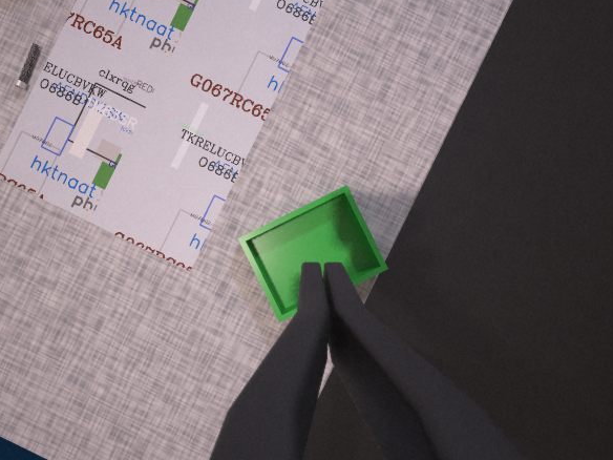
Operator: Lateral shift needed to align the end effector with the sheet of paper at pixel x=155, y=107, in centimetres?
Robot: Approximately 13.6 centimetres left.
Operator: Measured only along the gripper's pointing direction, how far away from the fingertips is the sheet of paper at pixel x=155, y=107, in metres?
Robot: About 0.236 metres.
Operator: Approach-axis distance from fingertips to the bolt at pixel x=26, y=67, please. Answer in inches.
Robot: Roughly 9.5 inches.
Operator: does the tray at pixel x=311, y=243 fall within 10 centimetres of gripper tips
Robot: nope
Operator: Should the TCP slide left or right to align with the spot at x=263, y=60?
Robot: Left!
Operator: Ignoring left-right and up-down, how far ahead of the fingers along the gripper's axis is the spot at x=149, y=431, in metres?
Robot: Around 0.119 metres forward.
